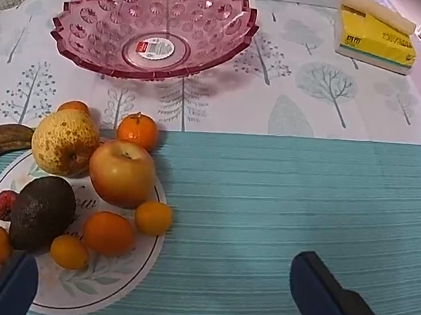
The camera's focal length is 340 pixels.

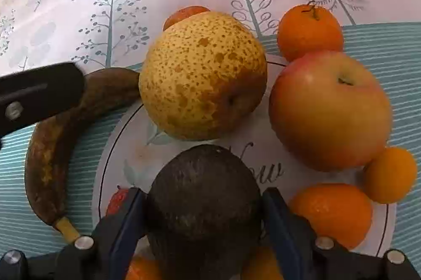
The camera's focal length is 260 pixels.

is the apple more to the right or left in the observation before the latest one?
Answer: left
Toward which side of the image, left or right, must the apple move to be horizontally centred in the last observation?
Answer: left
